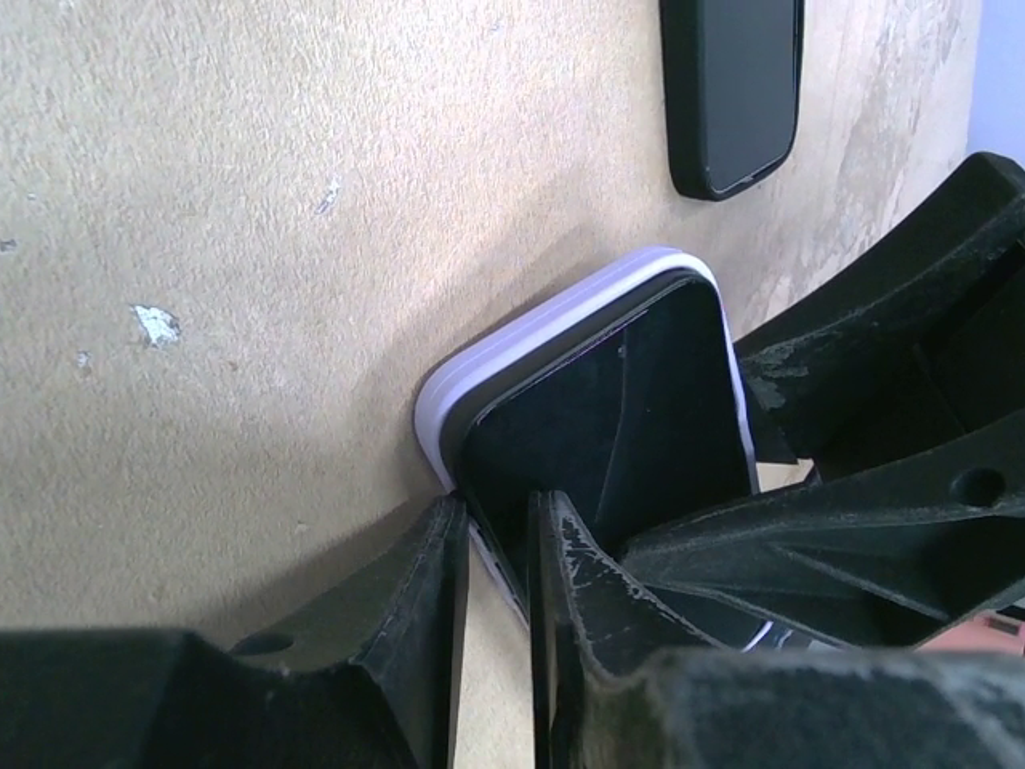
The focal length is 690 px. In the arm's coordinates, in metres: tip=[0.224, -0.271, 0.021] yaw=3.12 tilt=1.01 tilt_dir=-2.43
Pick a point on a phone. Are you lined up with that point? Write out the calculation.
Phone: pixel (564, 407)
Going straight down, the gripper lands at: (502, 507)
Gap right in the picture ≈ 0.010 m
Gap up in the picture ≈ 0.022 m
Picture right, in the arm's axes = (cos(yaw), sin(yaw)) = (cos(3.12), sin(3.12)) = (-1.000, 0.022)
Picture up, in the arm's axes = (-sin(yaw), cos(yaw)) = (-0.022, -1.000)
Move = gap right * picture right + gap up * picture up = 0.010 * (-1.000, 0.022) + 0.022 * (-0.022, -1.000) = (-0.010, -0.022) m
Target = tip + move = (0.224, -0.271) + (-0.010, -0.022) = (0.214, -0.293) m
Length of the move = sqrt((-0.010)^2 + (-0.022)^2) = 0.024 m
Lined up (within 0.02 m)? 0.024 >= 0.02, so no
